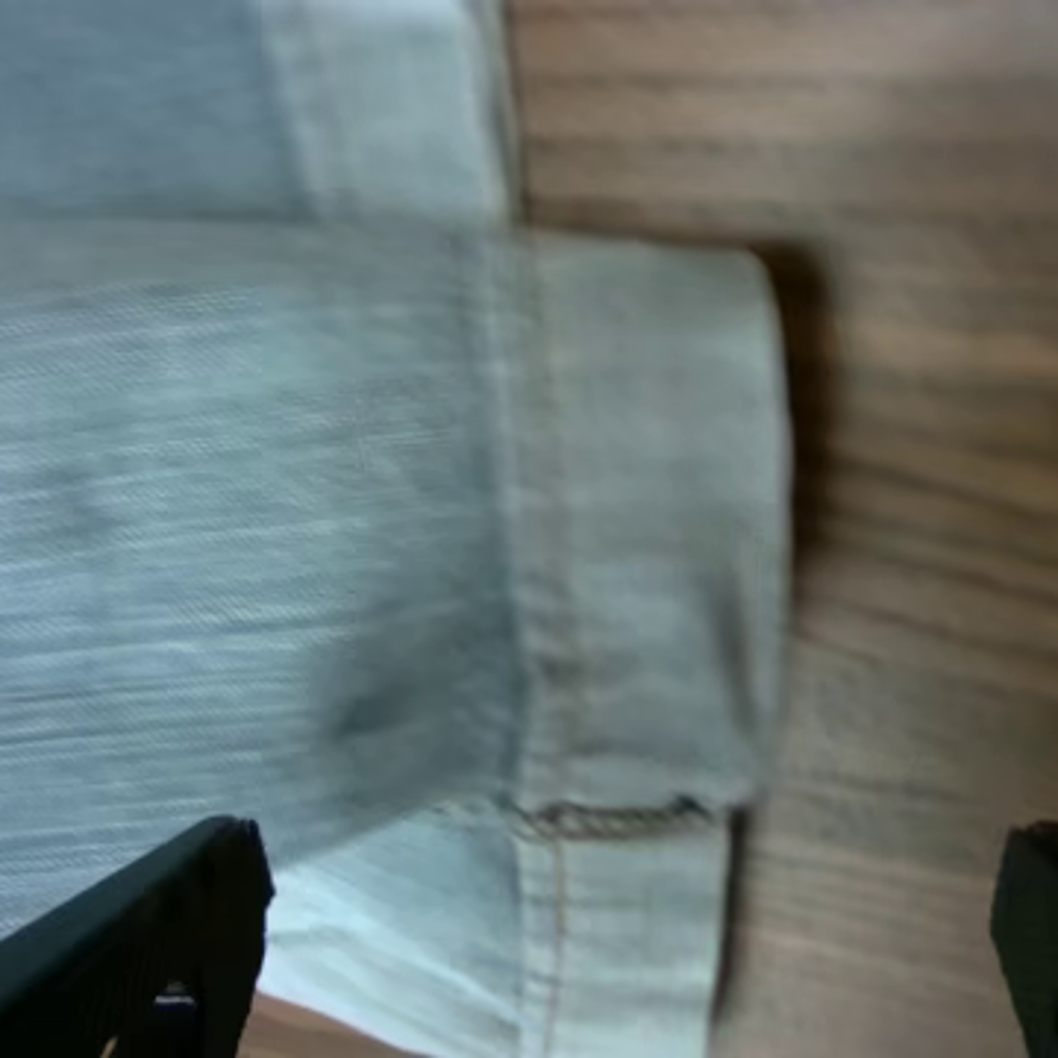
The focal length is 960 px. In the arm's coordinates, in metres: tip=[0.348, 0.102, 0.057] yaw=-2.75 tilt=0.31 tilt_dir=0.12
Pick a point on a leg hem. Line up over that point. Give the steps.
Leg hem: pixel (639, 530)
Spot straight below the gripper: (750, 611)
Gap right in the image ≈ -0.018 m
Gap up in the image ≈ 0.012 m
Image right, in the arm's axes = (cos(yaw), sin(yaw)) = (cos(-2.75), sin(-2.75)) = (-0.924, -0.382)
Image up, in the arm's axes = (-sin(yaw), cos(yaw)) = (0.382, -0.924)
Move = gap right · image right + gap up · image up = -0.018 · (-0.924, -0.382) + 0.012 · (0.382, -0.924) = (0.021, -0.004) m
Goal = tip + move = (0.348, 0.102) + (0.021, -0.004) = (0.369, 0.098) m
Length of the move = √(0.021² + (-0.004)²) = 0.021 m
Lined up to begin with (within 0.02 m)? 0.021 ≥ 0.02, so no
